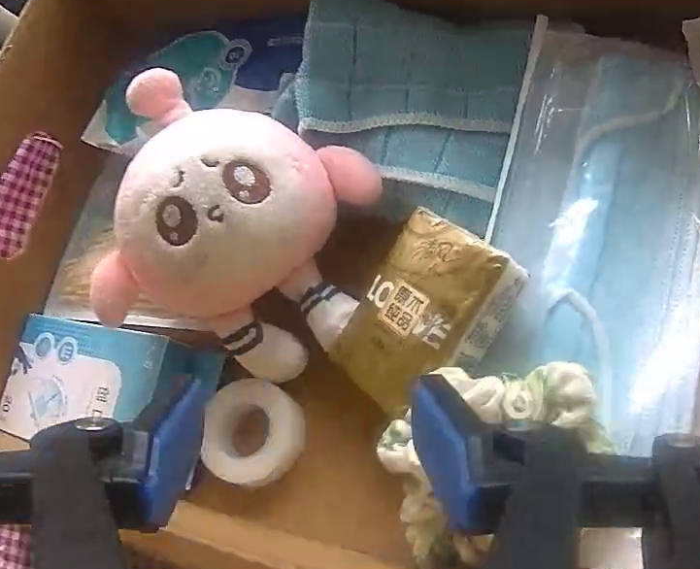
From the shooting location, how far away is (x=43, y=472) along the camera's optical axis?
0.093m

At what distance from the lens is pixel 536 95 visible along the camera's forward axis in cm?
32.6

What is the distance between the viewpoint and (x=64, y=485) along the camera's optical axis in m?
0.090

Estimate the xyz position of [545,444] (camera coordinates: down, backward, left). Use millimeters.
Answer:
(25, -108, -30)

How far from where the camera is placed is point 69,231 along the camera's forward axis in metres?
0.437

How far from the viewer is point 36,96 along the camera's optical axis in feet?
1.313

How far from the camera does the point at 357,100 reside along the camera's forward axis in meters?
0.348

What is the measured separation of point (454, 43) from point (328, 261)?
0.418ft

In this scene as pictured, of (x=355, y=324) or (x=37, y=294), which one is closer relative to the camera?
(x=355, y=324)

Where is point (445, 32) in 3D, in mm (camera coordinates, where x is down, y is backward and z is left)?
(-127, -353, -50)

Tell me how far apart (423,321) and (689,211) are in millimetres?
124

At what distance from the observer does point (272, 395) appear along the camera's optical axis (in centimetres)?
33.0

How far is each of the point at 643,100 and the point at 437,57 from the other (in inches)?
4.15

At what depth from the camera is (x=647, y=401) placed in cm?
27.2

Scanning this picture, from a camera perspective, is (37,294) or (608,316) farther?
(37,294)

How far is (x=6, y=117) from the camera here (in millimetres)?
383

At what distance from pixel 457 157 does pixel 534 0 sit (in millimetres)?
89

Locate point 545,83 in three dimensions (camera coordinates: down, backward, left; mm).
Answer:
(-93, -326, -93)

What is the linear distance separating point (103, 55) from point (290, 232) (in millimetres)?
224

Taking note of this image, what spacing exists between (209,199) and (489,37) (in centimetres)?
16.4

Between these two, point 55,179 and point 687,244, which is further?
point 55,179
